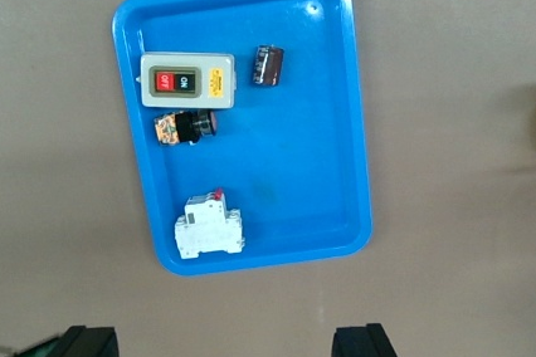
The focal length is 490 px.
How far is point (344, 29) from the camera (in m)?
0.53
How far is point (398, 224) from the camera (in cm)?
61.5
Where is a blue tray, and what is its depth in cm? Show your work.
Location: (284, 156)
Edge pixels: (133, 140), (360, 108)
Span in pixels = sqrt((360 - 133)^2 + (140 - 108)^2) = 229 px
True span ≈ 26.0 cm
Depth = focal length * true span / span in pixels = 490 * 26.0 / 229 = 55.6 cm
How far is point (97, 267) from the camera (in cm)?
62.7
